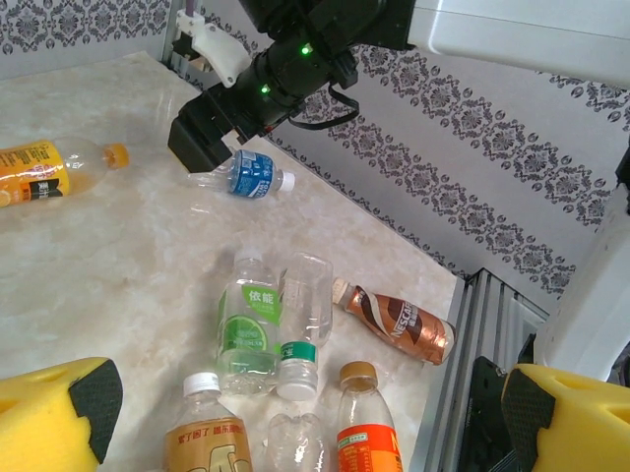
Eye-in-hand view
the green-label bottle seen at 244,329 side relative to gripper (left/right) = left
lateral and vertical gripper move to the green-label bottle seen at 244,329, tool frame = left by 63 millimetres, down by 166 millimetres
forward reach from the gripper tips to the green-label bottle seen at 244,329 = 221 millimetres
